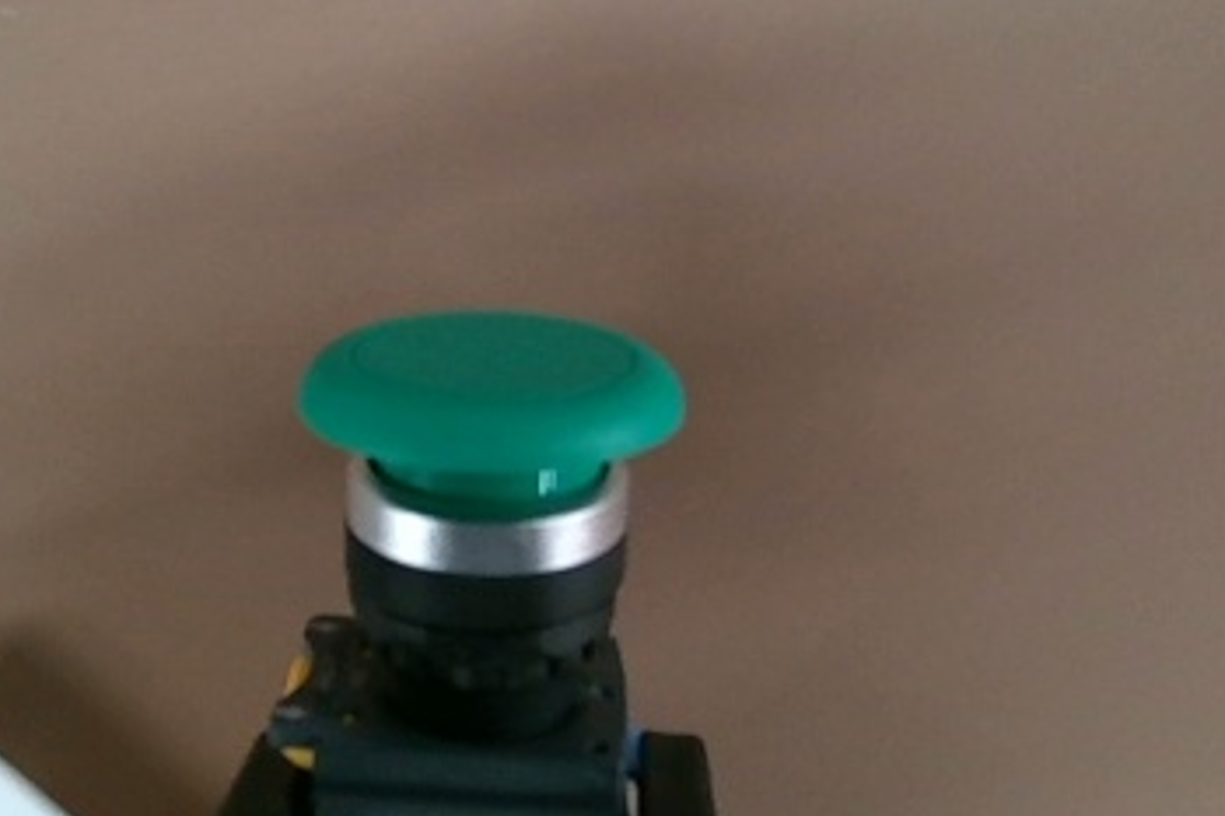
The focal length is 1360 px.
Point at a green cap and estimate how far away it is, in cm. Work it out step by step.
Pixel: (491, 415)
Endpoints: (302, 415), (680, 415)
Size in the image = 680 - 302 = 378 px
True size ≈ 4.0 cm
Distance from the camera = focal length · true size / size in the image = 1360 · 4.0 / 378 = 14.4 cm
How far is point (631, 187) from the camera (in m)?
0.368
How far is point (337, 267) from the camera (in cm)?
37.9
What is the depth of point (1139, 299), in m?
0.367
